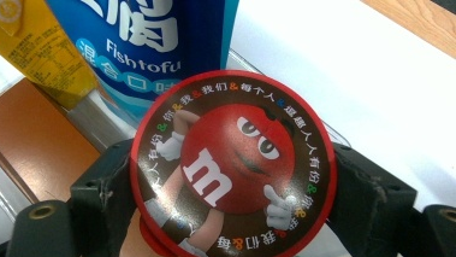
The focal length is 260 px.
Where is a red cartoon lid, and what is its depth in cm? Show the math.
Position in the image: (234, 177)
Endpoints: (130, 171), (335, 171)
Size in pixels = 335 − 130 = 205 px
Real size ≈ 6.4 cm
Depth = focal length × real size / size in pixels = 260 × 6.4 / 205 = 8.1 cm
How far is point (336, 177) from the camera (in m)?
0.08
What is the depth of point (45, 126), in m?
0.17
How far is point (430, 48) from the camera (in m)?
0.25
